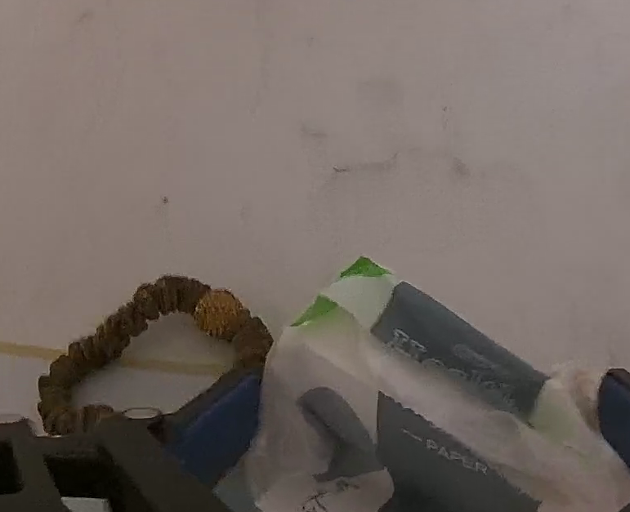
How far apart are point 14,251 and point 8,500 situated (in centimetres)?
16.2

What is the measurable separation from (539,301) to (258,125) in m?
0.131

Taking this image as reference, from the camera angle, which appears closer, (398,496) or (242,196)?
(398,496)

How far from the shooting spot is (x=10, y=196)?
22.3 centimetres

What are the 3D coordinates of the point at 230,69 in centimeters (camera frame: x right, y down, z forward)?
(-3.9, -8.2, 26.3)

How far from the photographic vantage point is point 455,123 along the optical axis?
255 millimetres

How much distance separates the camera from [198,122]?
24.6 cm

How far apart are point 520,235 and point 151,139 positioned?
0.152 metres

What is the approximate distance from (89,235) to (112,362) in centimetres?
5.1

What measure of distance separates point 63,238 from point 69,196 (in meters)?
0.019

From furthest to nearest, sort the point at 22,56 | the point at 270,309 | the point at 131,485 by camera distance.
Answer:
the point at 22,56, the point at 270,309, the point at 131,485

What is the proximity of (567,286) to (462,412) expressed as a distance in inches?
4.15

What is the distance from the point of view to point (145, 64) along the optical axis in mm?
262

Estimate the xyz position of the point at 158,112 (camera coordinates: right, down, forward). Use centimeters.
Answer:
(-6.8, -5.9, 24.8)

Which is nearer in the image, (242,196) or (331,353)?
(331,353)

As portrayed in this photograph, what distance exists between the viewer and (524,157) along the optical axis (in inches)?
9.75

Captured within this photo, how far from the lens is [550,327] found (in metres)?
0.207

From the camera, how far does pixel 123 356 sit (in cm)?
19.3

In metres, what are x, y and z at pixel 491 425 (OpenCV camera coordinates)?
(0.039, 0.039, 0.132)

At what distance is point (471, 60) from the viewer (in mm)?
278

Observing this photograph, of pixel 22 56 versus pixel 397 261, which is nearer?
pixel 397 261

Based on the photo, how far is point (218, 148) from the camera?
0.785ft

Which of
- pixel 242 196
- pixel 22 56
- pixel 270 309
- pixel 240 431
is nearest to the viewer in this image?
pixel 240 431
